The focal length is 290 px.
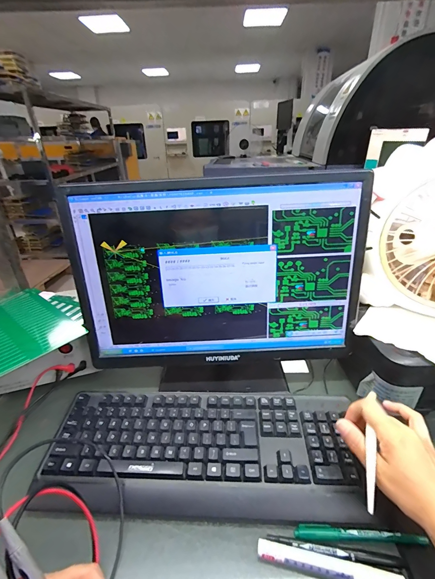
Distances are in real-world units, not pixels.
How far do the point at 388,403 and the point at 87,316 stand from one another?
1.473ft

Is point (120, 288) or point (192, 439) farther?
point (120, 288)

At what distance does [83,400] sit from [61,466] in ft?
0.319

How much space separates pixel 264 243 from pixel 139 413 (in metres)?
0.313

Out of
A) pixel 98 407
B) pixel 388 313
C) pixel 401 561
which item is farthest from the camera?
pixel 388 313

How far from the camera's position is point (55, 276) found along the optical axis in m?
2.561

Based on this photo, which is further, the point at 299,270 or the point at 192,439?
the point at 299,270

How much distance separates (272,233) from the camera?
0.413 metres

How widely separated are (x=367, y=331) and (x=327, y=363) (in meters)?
0.132

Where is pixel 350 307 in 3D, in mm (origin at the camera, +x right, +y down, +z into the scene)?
(210, 28, 453)

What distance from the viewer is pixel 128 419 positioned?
421 millimetres

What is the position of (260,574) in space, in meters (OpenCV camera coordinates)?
(0.044, 0.296, 0.298)

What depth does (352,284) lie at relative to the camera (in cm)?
43.9

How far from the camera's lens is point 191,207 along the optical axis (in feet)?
1.319

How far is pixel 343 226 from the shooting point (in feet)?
1.350

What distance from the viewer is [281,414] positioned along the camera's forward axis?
1.368 feet

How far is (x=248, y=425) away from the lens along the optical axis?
405mm

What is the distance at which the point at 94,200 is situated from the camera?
1.302 feet

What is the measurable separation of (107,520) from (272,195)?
1.501 ft

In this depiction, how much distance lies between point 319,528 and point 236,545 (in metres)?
0.095

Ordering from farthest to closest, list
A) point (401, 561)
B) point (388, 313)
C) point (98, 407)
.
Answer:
point (388, 313), point (98, 407), point (401, 561)

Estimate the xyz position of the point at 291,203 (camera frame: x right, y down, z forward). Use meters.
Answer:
(0.104, -0.121, 0.401)

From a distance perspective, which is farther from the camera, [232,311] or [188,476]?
[232,311]
